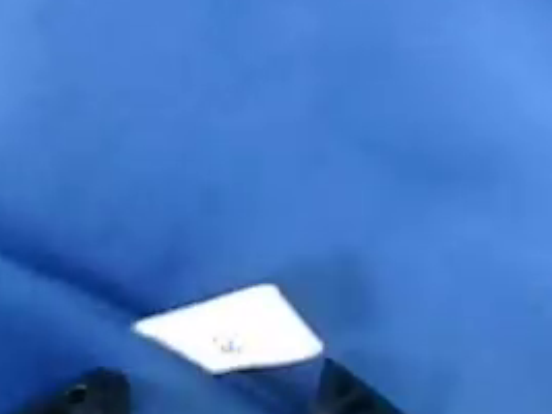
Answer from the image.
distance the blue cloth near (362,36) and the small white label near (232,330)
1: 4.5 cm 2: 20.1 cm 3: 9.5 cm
1
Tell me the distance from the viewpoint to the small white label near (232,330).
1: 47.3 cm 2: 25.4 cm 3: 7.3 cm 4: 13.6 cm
4
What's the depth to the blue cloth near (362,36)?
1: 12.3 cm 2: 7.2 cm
1
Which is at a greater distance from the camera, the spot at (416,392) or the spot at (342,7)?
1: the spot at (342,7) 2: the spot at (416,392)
2
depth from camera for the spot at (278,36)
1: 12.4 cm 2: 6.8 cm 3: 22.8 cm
1
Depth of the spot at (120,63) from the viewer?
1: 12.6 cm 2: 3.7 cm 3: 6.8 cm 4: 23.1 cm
1
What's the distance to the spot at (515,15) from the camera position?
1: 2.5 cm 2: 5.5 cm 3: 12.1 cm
3
